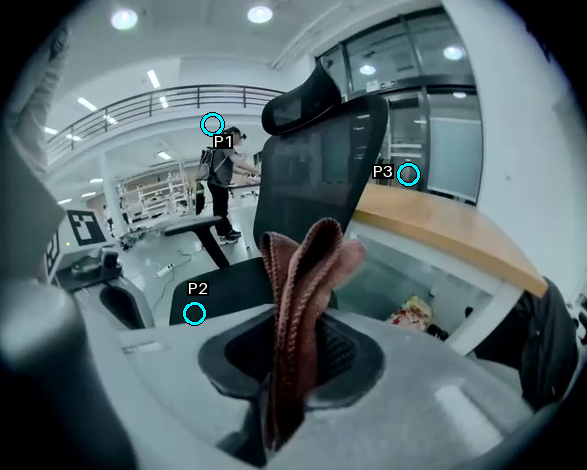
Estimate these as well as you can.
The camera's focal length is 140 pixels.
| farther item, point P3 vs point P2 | point P3 |
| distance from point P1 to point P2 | 4.04 metres |
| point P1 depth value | 2.52 metres |
